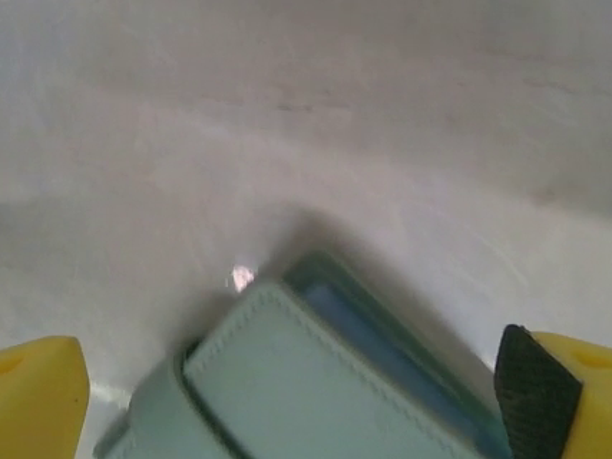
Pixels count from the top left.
Robot self-check: advance 48mm in gripper direction; still short of the card holder at x=271, y=408? Answer yes or no.
Answer: no
My camera shows the card holder at x=271, y=408; should I move up or down in this frame to point straight at it? Reply in plain English.
Answer: Go down to aim at the card holder at x=271, y=408.
Could you work out how far sideways the hand has to go to line up with the card holder at x=271, y=408? Reply in plain English.
Answer: 5mm left to line up with the card holder at x=271, y=408.
